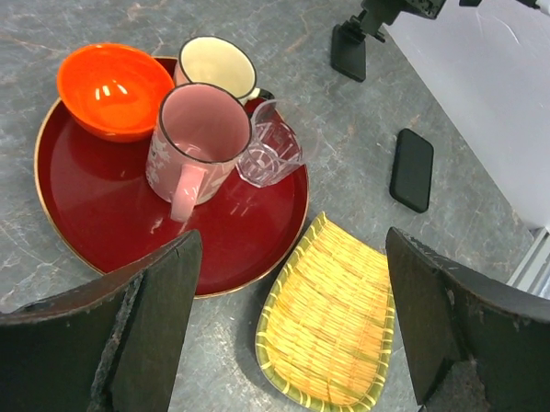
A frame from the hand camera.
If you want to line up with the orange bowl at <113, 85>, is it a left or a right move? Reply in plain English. With the gripper as reference, the orange bowl at <113, 85> sits to the left.
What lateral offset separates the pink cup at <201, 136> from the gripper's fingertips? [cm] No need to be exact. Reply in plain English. The left/right displacement of the pink cup at <201, 136> relative to the tool tip is 11 centimeters left.
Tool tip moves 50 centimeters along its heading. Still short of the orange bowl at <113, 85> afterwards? No
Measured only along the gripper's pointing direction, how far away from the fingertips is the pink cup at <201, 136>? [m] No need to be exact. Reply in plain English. In the gripper's forward direction, the gap from the tips to the pink cup at <201, 136> measures 0.22 meters.
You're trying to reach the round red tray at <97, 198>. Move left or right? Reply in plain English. To line up with the round red tray at <97, 198>, the gripper must shift left.
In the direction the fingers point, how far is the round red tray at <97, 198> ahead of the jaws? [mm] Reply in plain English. Along the tool axis, the round red tray at <97, 198> sits beyond the tool tip by 153 millimeters.
